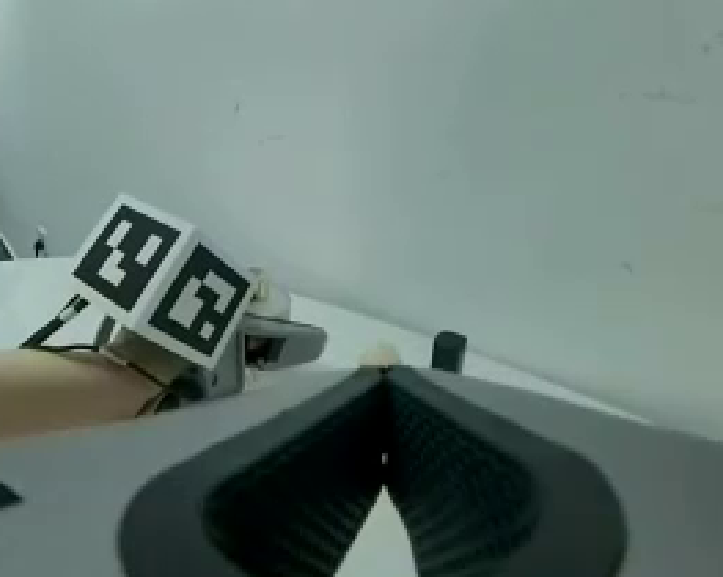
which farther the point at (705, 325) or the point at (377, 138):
the point at (377, 138)
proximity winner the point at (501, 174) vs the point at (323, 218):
the point at (501, 174)
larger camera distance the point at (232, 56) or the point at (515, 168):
the point at (232, 56)
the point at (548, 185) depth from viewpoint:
33.4 cm
